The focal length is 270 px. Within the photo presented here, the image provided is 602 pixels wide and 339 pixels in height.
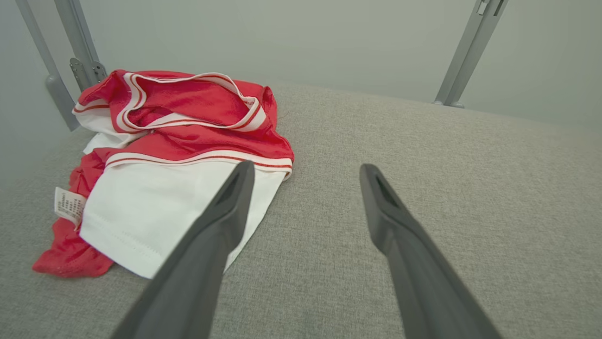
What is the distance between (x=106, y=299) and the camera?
159 mm

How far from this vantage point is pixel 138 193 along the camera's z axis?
183 mm

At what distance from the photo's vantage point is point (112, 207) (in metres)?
0.17

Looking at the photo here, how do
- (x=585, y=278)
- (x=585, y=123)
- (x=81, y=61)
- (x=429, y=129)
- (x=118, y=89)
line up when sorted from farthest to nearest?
(x=585, y=123), (x=81, y=61), (x=429, y=129), (x=118, y=89), (x=585, y=278)

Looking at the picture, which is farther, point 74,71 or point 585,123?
point 585,123

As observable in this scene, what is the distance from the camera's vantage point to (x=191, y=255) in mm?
69

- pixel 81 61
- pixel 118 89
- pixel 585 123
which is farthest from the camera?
pixel 585 123

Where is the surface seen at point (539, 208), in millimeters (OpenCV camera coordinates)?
(227, 38, 246)

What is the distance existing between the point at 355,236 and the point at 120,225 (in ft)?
0.54

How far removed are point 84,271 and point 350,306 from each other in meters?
0.17

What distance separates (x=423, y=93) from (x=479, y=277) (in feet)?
1.95

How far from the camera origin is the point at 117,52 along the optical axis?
22.75 inches

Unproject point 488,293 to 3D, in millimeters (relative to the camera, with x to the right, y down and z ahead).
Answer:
(131, 87, 185)

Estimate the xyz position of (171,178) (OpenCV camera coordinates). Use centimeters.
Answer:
(-9.6, 0.7, 19.4)

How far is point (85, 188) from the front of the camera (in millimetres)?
186

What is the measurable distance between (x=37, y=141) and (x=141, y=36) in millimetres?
334

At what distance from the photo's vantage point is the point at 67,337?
0.14m

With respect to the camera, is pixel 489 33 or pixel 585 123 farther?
pixel 585 123

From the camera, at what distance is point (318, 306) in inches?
6.70

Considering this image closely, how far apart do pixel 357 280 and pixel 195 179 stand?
0.449 feet

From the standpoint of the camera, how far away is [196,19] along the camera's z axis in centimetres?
53.8

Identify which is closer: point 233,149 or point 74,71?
point 233,149

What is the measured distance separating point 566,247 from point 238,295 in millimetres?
270
